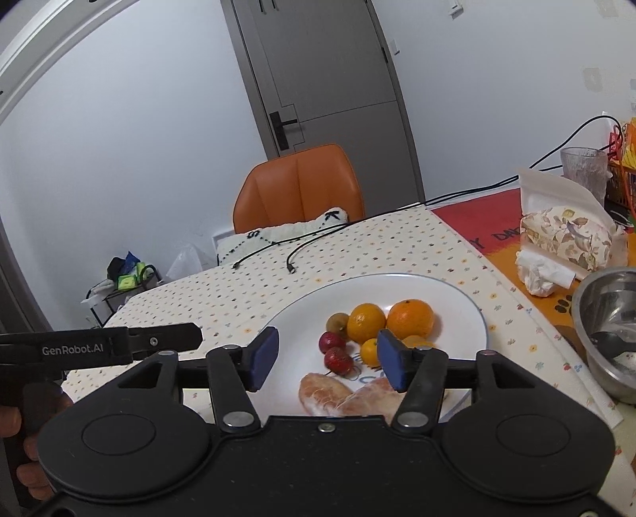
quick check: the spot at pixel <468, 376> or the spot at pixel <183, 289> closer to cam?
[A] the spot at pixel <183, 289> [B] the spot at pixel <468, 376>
B
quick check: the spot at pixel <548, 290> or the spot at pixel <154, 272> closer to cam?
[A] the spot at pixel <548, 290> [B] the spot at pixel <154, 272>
A
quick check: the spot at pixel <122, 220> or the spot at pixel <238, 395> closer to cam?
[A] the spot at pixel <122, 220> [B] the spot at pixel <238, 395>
B
